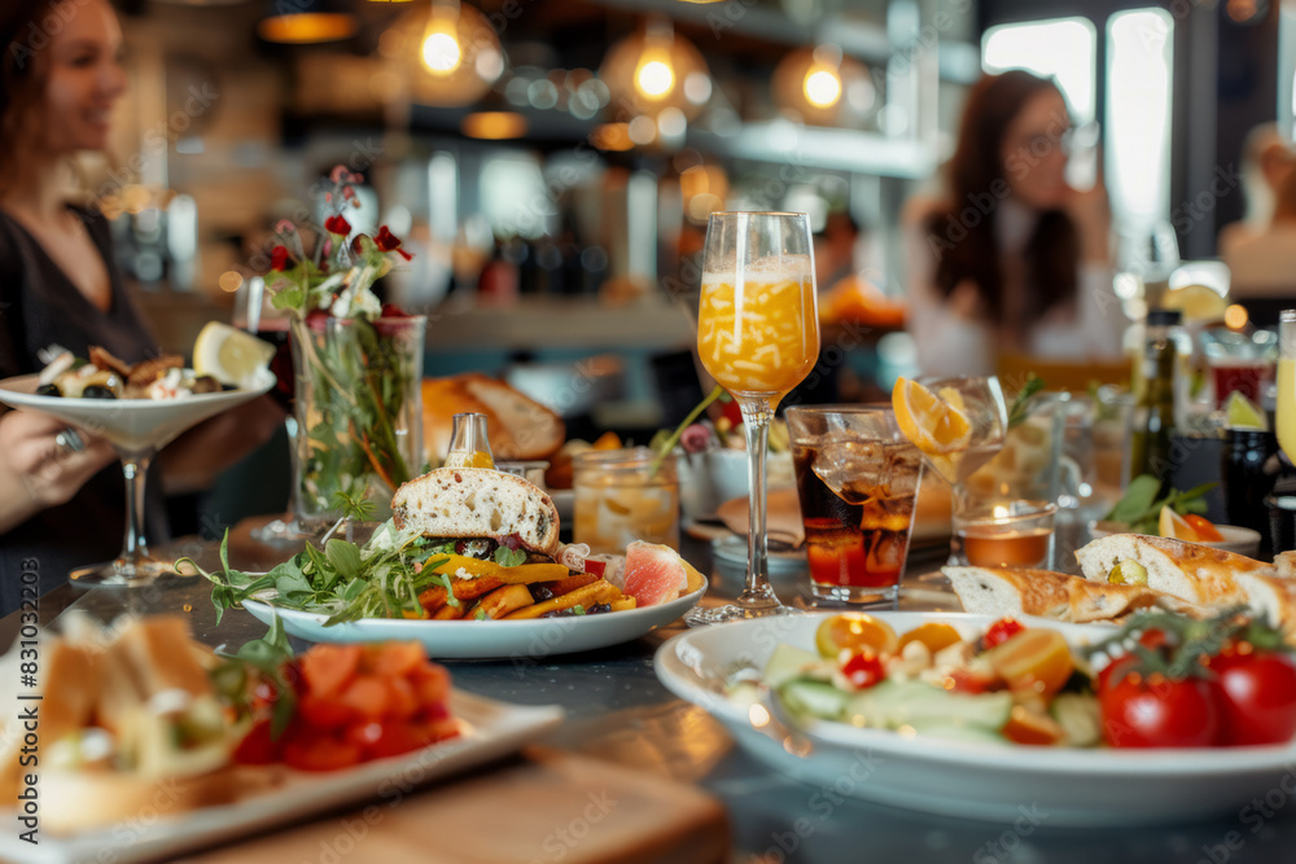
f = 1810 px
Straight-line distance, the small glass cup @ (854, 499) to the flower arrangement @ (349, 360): 378 millimetres.
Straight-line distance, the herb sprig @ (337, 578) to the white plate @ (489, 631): 103 millimetres.
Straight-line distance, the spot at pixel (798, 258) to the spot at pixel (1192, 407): 491 millimetres.
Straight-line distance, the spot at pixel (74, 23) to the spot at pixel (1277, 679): 1235 millimetres.
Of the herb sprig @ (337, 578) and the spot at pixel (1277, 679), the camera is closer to the spot at pixel (1277, 679).
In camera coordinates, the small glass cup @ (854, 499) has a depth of 1091 millimetres.
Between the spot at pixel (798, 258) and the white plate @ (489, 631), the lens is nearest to the white plate @ (489, 631).
